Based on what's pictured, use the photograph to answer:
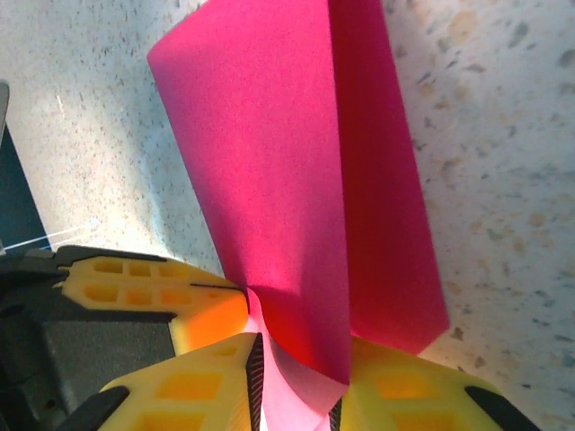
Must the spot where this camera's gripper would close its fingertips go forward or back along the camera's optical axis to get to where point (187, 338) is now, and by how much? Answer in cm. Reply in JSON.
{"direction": "forward", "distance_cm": 1.7}

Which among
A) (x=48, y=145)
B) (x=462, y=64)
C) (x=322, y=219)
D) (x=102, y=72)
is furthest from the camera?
(x=48, y=145)

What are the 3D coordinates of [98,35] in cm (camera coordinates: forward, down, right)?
(17.0, -9.0, -9.3)

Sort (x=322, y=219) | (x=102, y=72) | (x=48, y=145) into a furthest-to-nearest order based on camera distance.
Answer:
(x=48, y=145) → (x=102, y=72) → (x=322, y=219)

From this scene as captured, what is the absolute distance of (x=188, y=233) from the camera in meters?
0.165

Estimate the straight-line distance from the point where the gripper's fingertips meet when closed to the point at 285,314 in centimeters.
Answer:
2.2

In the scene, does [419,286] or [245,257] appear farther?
[245,257]

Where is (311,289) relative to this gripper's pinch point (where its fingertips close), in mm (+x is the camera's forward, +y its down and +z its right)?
(7, -15, 5)

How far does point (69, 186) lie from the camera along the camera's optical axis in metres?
0.324

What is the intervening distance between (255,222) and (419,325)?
2.31 inches

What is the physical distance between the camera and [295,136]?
3.48 inches

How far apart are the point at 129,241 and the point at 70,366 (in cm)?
15.0

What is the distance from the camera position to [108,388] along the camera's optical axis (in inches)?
2.51

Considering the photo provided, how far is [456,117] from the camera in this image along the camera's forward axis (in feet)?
0.211

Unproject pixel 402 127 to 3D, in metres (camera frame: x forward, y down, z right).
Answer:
(0.072, -0.019, 0.023)

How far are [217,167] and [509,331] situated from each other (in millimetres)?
97

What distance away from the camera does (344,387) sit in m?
0.069

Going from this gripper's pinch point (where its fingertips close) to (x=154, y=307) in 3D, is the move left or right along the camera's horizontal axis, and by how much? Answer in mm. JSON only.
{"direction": "left", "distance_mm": 45}

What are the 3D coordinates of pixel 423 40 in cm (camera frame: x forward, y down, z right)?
(6.4, -3.3, 2.5)

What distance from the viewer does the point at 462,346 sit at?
7.8cm

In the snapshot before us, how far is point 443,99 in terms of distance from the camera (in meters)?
0.065

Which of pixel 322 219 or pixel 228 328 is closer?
pixel 322 219

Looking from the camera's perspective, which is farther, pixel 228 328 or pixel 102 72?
pixel 102 72

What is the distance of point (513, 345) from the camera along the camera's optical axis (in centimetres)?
7.0

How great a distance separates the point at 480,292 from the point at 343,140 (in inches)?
1.67

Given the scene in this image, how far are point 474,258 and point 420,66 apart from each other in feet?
0.128

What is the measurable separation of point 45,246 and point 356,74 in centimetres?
67.0
